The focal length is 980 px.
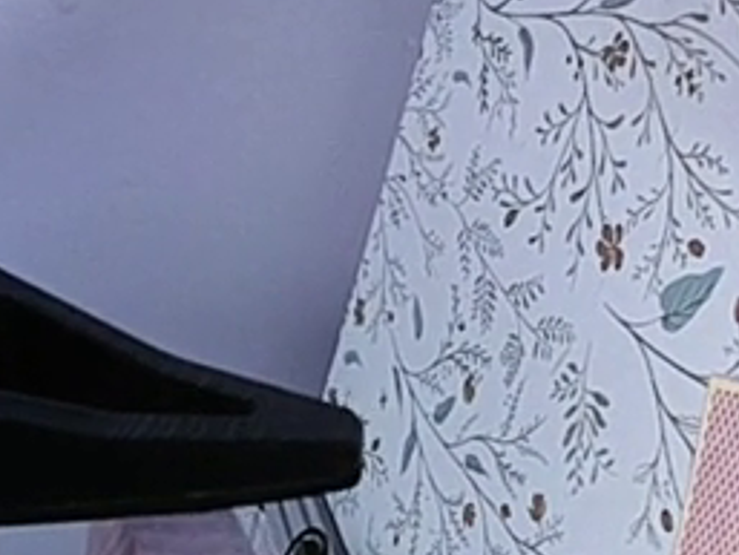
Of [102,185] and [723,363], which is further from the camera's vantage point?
[102,185]

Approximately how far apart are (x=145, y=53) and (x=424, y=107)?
174mm

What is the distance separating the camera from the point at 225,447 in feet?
0.386

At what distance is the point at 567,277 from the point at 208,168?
308mm

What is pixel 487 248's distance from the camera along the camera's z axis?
0.448 metres

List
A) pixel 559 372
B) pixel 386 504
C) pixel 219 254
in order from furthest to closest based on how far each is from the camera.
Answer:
pixel 219 254, pixel 386 504, pixel 559 372

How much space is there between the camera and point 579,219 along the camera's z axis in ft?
1.240

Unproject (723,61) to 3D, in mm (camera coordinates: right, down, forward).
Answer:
(116, -72, 305)

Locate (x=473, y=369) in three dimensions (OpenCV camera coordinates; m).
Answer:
(0.047, 0.041, 0.444)

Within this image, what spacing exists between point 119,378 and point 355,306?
455mm

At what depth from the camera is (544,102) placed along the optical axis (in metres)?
0.415

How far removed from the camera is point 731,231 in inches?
11.61

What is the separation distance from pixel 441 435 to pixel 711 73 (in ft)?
0.734

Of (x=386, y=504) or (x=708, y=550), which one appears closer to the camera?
(x=708, y=550)

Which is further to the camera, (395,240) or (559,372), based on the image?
(395,240)

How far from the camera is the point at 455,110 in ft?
1.636

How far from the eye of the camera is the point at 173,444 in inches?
4.54

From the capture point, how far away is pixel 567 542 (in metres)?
0.351

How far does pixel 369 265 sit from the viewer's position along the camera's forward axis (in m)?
0.580

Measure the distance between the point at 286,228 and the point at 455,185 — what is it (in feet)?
0.641

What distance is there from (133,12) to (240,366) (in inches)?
10.31

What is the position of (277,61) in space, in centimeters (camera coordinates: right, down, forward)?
(-5.5, -13.5, 60.2)

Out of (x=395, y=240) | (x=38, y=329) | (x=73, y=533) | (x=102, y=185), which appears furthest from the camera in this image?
(x=73, y=533)
